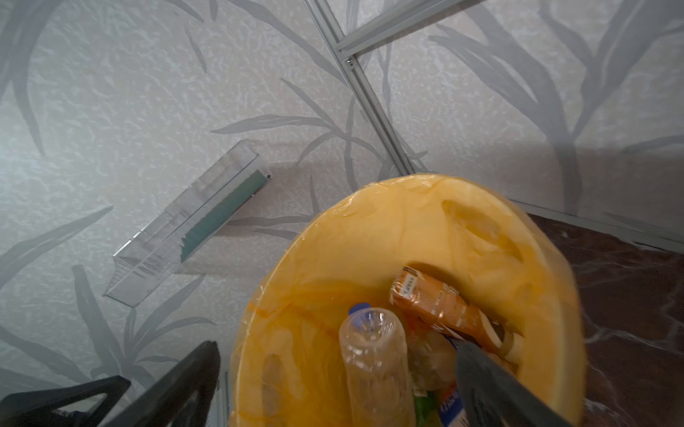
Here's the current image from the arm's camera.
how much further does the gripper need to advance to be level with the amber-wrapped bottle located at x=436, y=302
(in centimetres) 16.1cm
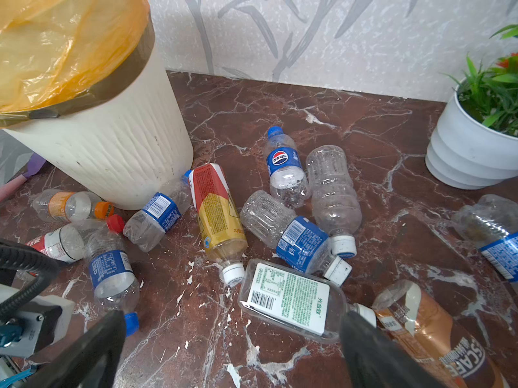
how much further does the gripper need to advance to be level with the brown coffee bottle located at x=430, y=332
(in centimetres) 7.3cm
